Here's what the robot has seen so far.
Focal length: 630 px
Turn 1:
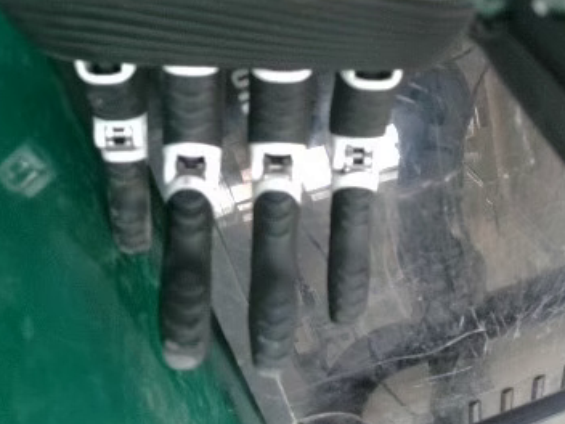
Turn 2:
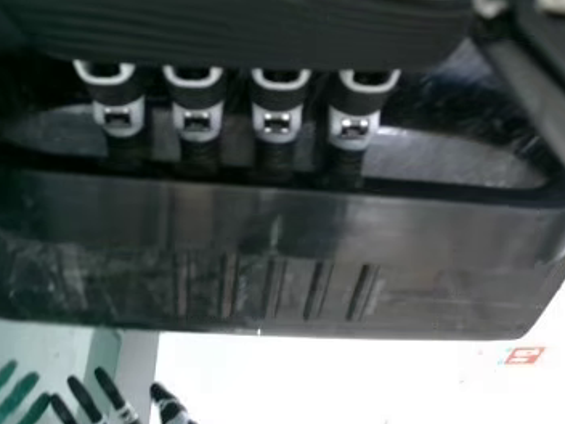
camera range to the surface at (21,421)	37.0 cm
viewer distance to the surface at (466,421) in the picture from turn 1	25.5 cm
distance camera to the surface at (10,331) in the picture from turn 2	34.1 cm
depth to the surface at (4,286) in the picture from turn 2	23.2 cm
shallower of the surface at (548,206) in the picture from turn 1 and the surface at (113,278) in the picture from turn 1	the surface at (113,278) in the picture from turn 1
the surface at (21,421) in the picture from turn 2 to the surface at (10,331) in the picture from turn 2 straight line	7.2 cm
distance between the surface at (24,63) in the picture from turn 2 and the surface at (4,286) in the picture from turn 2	10.8 cm
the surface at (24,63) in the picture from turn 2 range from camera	15.9 cm
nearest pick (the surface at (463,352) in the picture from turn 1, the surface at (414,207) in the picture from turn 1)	the surface at (414,207) in the picture from turn 1
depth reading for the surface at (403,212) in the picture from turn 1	21.2 cm
